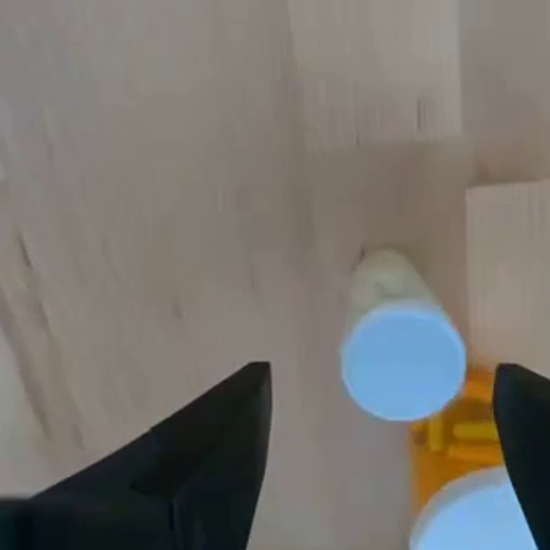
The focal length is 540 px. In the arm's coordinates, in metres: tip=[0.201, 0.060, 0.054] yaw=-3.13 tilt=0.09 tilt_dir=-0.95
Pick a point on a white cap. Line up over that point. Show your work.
White cap: at (403, 347)
Spot straight below the gripper: (384, 375)
Gap right in the picture ≈ 0.003 m
Gap up in the picture ≈ 0.006 m
Picture right, in the arm's axes = (cos(yaw), sin(yaw)) = (cos(-3.13), sin(-3.13)) = (-1.000, -0.012)
Picture up, in the arm's axes = (-sin(yaw), cos(yaw)) = (0.012, -1.000)
Move = gap right × picture right + gap up × picture up = 0.003 × (-1.000, -0.012) + 0.006 × (0.012, -1.000) = (-0.003, -0.006) m
Goal = tip + move = (0.201, 0.060) + (-0.003, -0.006) = (0.198, 0.054) m
Distance to move = √((-0.003)² + (-0.006)²) = 0.007 m
Lined up before moving (within 0.02 m)? 0.007 < 0.02, so yes
